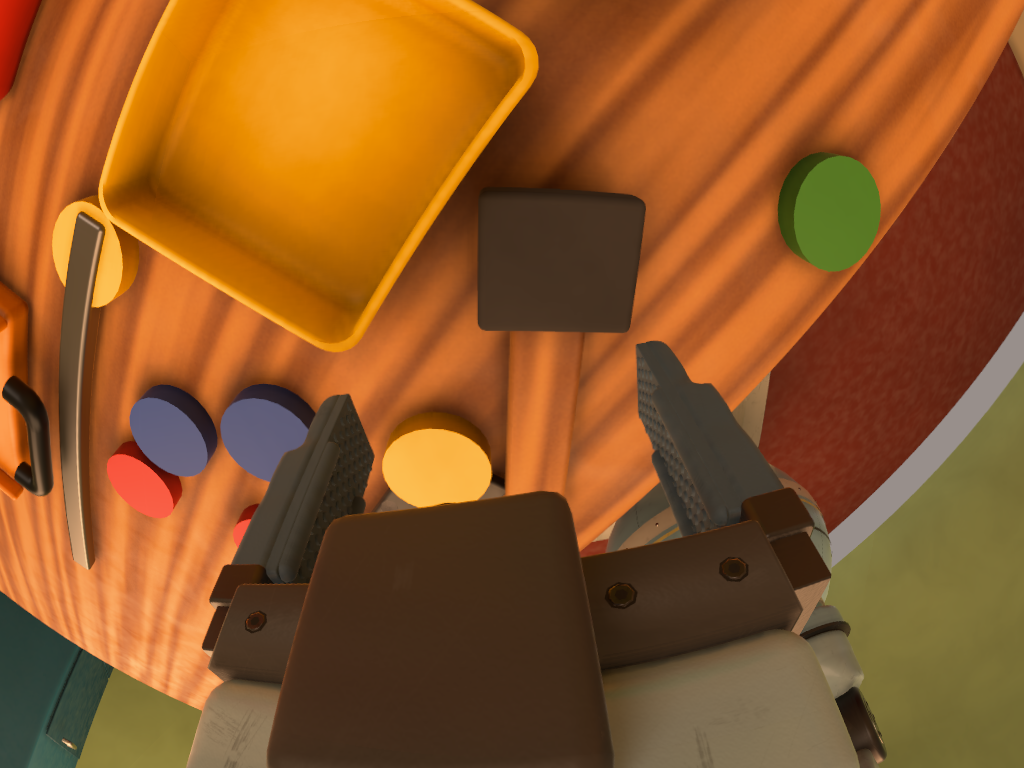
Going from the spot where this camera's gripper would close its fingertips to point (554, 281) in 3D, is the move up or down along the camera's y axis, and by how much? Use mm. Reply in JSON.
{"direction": "up", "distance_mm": 41}

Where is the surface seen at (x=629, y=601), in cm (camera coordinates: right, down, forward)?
(1.7, 3.1, 6.2)

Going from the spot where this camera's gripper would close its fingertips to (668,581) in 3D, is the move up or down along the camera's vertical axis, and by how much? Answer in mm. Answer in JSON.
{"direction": "down", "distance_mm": 23}

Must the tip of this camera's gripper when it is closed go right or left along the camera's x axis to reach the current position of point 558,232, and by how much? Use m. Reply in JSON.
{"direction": "right", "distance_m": 0.020}

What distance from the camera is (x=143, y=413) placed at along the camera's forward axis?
0.195 meters

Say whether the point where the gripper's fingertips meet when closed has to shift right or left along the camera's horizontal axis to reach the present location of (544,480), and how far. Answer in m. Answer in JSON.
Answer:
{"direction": "right", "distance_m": 0.021}

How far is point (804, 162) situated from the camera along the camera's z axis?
15.7cm

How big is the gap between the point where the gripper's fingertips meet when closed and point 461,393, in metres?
0.057

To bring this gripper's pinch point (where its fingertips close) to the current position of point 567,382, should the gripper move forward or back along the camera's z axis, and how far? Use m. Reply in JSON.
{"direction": "forward", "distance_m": 0.039}

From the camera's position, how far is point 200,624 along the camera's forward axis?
0.326 meters

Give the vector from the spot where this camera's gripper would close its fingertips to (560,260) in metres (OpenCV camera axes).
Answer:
(0.021, -0.048, -0.004)

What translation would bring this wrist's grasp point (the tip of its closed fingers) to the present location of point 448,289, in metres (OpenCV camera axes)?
(-0.020, -0.044, 0.029)

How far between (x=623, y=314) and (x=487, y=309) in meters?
0.048

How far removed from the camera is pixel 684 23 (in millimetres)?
134

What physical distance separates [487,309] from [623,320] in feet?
0.160

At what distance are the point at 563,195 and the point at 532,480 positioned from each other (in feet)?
0.438

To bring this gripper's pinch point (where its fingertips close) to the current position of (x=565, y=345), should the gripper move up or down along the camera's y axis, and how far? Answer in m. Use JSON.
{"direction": "up", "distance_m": 0.022}

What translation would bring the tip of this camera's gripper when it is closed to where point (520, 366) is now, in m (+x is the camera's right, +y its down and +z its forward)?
(0.009, -0.014, 0.034)

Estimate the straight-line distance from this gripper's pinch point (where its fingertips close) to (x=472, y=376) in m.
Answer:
0.053

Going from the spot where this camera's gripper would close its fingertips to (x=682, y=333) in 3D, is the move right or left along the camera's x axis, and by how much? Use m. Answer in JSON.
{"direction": "right", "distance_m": 0.081}
